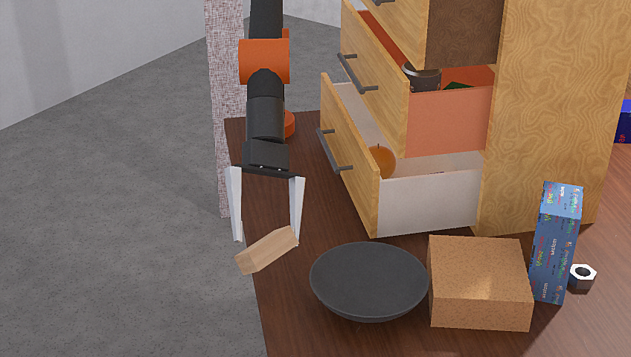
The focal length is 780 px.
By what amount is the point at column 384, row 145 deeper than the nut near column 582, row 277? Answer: 1.2 feet.
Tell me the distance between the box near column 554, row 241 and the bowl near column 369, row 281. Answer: 1.0 feet.
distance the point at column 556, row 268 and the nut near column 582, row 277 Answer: 0.3 feet.
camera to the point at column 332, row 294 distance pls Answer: 4.0 feet.
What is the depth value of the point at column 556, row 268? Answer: 3.9 feet.
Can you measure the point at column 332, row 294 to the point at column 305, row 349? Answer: 0.4 feet.
